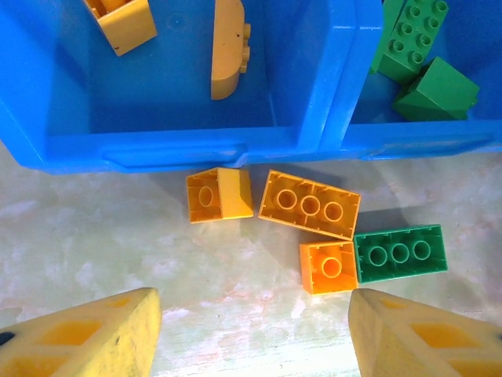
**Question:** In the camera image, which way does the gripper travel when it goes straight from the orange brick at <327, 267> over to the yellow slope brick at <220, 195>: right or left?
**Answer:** Left.

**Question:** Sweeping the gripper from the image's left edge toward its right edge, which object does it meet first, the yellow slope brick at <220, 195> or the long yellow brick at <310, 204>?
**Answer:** The yellow slope brick.

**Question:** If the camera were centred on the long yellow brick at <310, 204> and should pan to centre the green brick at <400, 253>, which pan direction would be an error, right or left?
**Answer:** Left.

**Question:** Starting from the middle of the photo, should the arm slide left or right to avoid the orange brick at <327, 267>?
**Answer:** Left.

